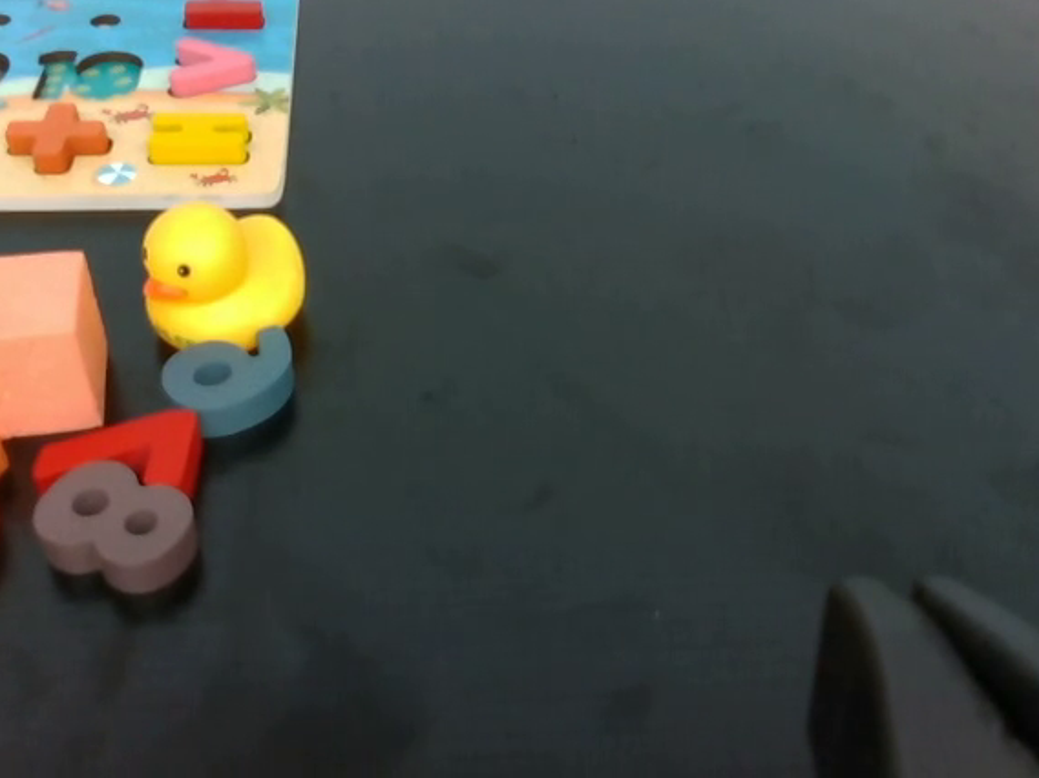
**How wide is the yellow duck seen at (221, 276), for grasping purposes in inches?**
Best guess: 1.8 inches.

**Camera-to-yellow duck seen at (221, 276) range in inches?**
It's 12.3 inches away.

